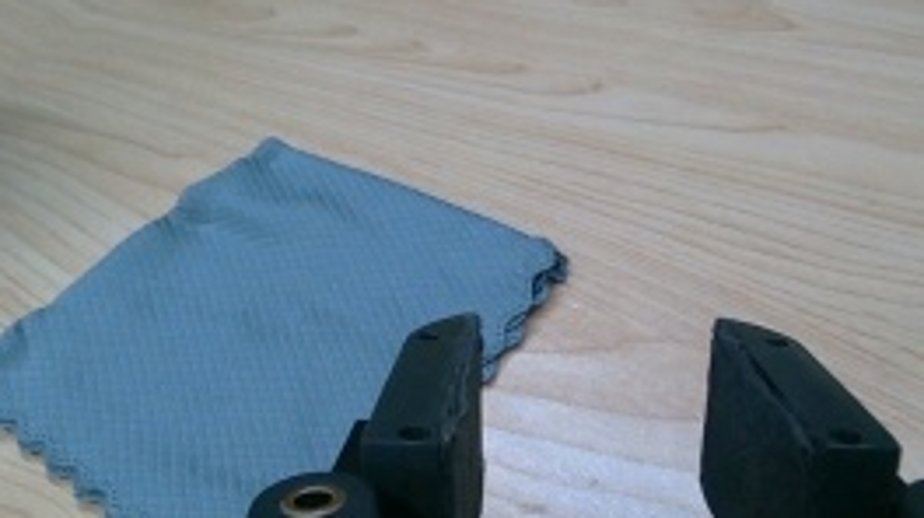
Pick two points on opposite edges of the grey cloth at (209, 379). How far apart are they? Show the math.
True size ≈ 12.1 cm
Edge pixels: (75, 482), (443, 203)
Apparent size = sqrt((443 - 75)^2 + (482 - 203)^2) = 462 px
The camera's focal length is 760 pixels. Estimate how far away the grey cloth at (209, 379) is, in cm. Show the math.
Depth = focal length * true size / apparent size = 760 * 12.1 / 462 = 19.9 cm
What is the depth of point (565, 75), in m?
0.275
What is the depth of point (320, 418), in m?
0.184
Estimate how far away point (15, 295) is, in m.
0.234
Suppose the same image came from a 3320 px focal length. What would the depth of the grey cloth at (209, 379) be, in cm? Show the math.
Depth = focal length * true size / apparent size = 3320 * 12.1 / 462 = 87.0 cm
